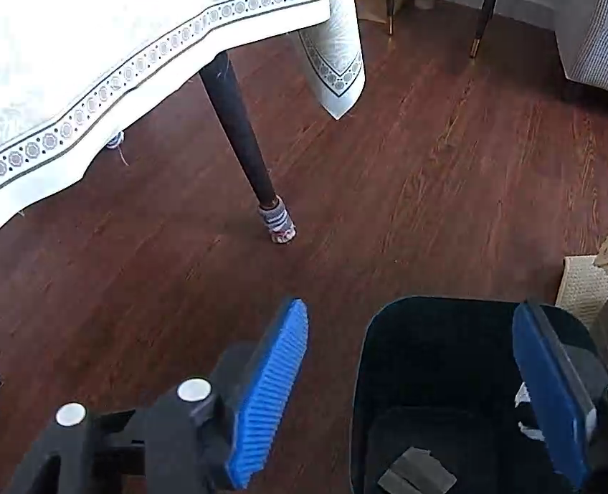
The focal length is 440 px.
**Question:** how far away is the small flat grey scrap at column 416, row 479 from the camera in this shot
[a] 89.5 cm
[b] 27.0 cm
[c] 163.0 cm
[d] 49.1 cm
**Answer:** d

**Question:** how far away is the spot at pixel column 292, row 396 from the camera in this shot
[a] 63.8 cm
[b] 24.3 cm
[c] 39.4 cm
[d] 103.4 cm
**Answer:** a

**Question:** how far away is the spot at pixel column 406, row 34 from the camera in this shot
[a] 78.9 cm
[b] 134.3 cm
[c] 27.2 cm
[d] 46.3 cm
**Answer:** b

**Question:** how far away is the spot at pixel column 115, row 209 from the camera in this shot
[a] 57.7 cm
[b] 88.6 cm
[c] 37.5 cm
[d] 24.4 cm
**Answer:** b

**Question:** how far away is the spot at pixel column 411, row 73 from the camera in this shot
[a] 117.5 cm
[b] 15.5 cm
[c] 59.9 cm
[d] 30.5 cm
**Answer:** a

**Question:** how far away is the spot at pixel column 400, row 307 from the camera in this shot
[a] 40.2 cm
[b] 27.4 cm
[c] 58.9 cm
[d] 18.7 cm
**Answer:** a

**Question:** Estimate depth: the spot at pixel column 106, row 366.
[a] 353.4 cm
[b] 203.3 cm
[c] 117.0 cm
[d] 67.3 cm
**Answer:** d

